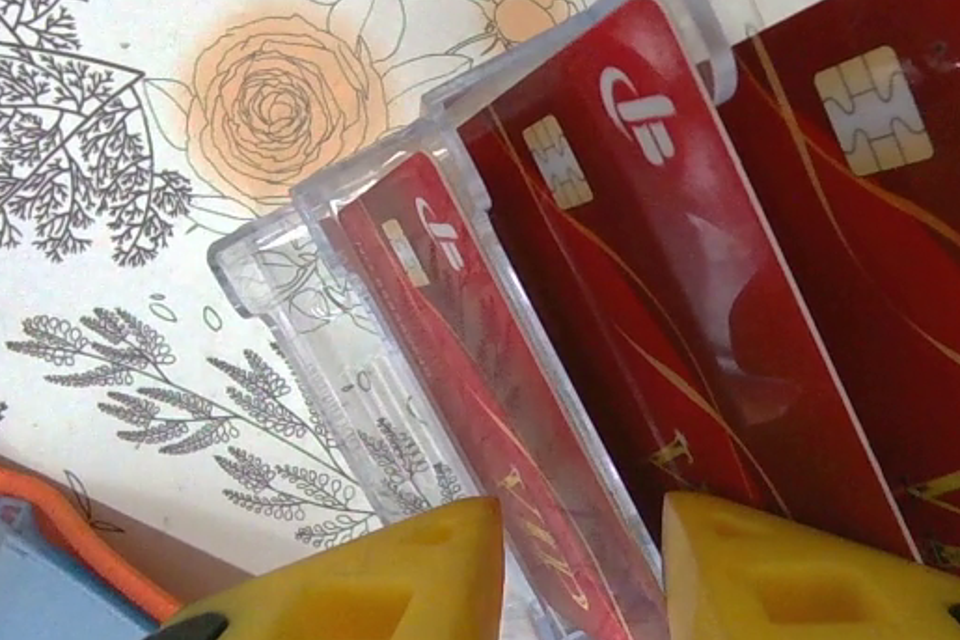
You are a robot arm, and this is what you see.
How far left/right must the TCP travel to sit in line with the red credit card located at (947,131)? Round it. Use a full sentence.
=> To line the gripper up with the red credit card located at (947,131), it needs to move 3 cm to the right.
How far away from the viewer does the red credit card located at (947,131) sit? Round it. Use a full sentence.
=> The distance between the lens and the red credit card located at (947,131) is 6 cm.
